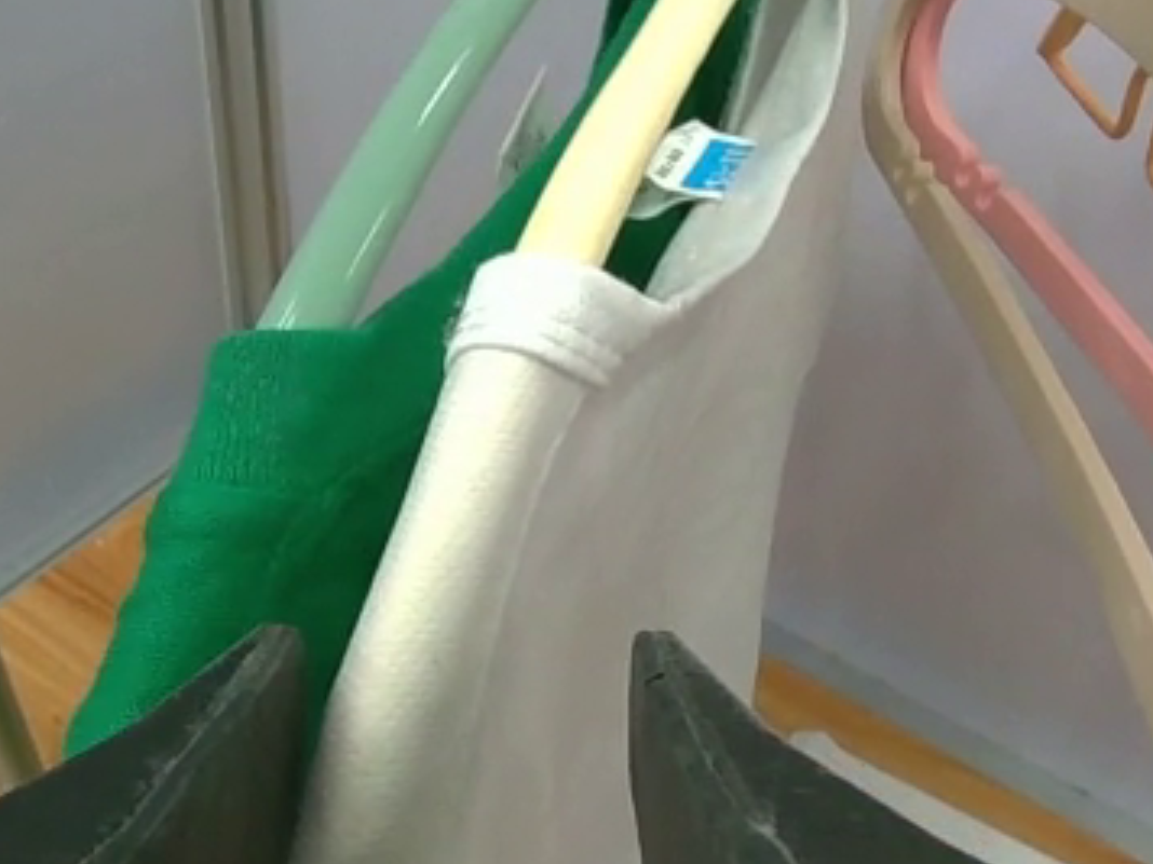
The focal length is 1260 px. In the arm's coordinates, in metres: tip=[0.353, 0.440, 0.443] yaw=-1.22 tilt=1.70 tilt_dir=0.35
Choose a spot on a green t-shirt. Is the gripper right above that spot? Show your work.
Green t-shirt: pixel (273, 519)
Spot straight below the gripper: (464, 662)
Gap right in the picture ≈ -0.024 m
Gap up in the picture ≈ 0.017 m
Picture right, in the arm's axes = (cos(yaw), sin(yaw)) = (cos(-1.22), sin(-1.22)) = (0.344, -0.939)
Picture up, in the arm's axes = (-sin(yaw), cos(yaw)) = (0.939, 0.344)
Move = gap right × picture right + gap up × picture up = -0.024 × (0.344, -0.939) + 0.017 × (0.939, 0.344) = (0.008, 0.028) m
Target = tip + move = (0.353, 0.440) + (0.008, 0.028) = (0.361, 0.468) m
Length of the move = √(0.008² + 0.028²) = 0.029 m
Lined up (within 0.02 m)? 0.029 ≥ 0.02, so no
